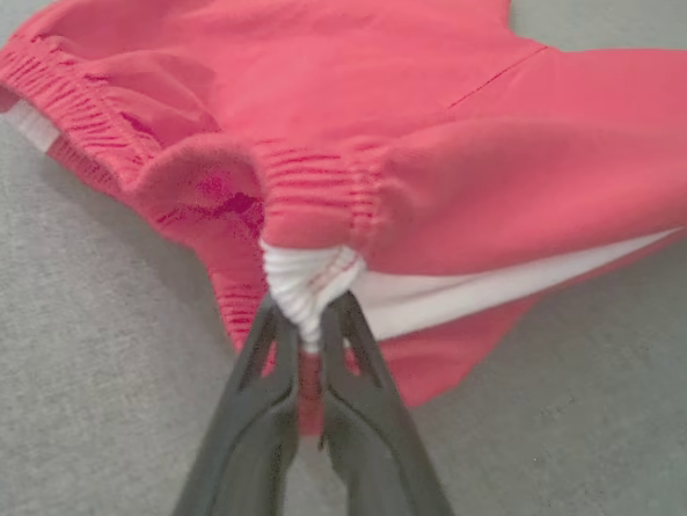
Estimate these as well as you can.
- What distance is the spot at (x=151, y=36) from the camera at? A rough figure will do. Use a full sentence.
- The estimated depth of the spot at (x=151, y=36) from the camera is 24 cm.
- Which is farther from the spot the photo was taken from, the spot at (x=601, y=104) or the spot at (x=1, y=343)? Use a full sentence.
- Between the spot at (x=601, y=104) and the spot at (x=1, y=343), the greater distance from the camera belongs to the spot at (x=601, y=104).
- The spot at (x=620, y=475) — depth? A rough figure will do. Use a full sentence.
- Measured from the camera, the spot at (x=620, y=475) is 18 cm away.
- Which is farther from the spot the photo was taken from, the spot at (x=392, y=456) or the spot at (x=43, y=328)? Use a full sentence.
- In terms of distance to the camera, between the spot at (x=392, y=456) and the spot at (x=43, y=328) the larger belongs to the spot at (x=43, y=328).
- In this picture, how far from the camera is the spot at (x=24, y=65)? A rough figure will do. Use a full sentence.
- Along the camera's viewing axis, the spot at (x=24, y=65) is 18 cm out.
